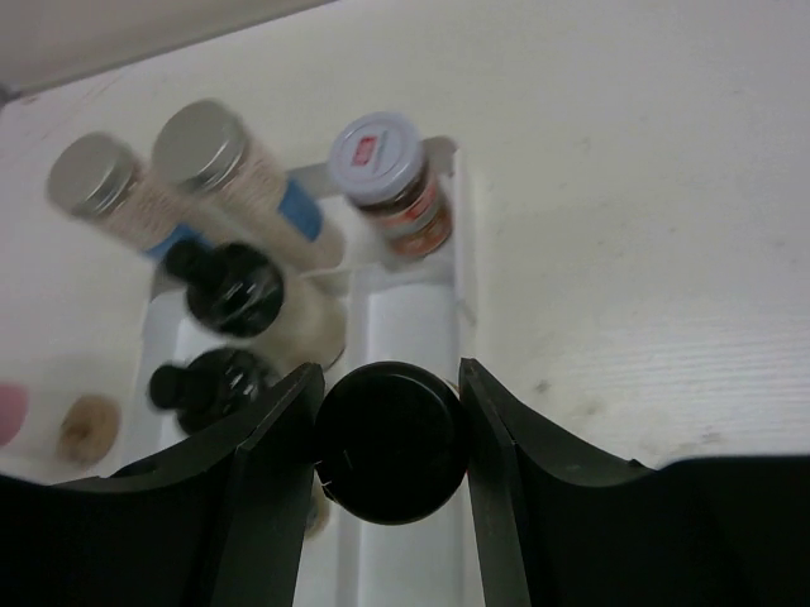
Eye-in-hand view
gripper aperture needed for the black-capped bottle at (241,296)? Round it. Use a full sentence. A gripper closing on the black-capped bottle at (241,296) needs an opening of about 0.05 m.
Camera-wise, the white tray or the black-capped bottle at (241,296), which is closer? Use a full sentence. Looking at the white tray and the black-capped bottle at (241,296), what sits nearer the lens is the black-capped bottle.
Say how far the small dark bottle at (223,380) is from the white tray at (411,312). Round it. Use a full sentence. The 3D distance between the small dark bottle at (223,380) and the white tray at (411,312) comes to 0.15 m.
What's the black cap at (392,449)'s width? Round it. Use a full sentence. The true width of the black cap at (392,449) is 0.04 m.
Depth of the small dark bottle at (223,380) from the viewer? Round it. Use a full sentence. The distance from the camera to the small dark bottle at (223,380) is 0.26 m.
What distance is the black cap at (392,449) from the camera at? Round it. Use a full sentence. From the viewpoint of this photo, the black cap at (392,449) is 0.12 m away.
